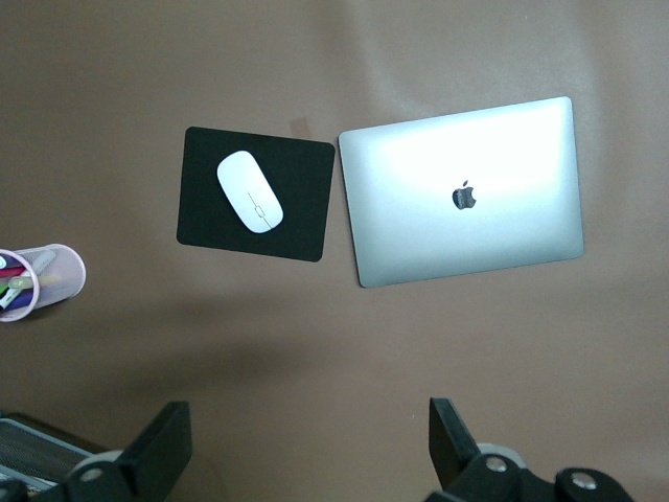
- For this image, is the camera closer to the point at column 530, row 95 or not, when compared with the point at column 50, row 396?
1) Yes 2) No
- 1)
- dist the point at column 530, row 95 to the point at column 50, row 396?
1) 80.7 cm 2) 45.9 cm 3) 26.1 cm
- 1)
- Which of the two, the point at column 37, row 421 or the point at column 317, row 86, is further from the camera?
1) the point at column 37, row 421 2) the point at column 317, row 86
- 1)
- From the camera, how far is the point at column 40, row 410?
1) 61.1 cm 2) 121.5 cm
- 1)
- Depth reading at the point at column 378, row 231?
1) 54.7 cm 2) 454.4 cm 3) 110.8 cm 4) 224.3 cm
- 1)
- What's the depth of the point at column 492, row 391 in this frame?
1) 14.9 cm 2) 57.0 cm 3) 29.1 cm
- 2)
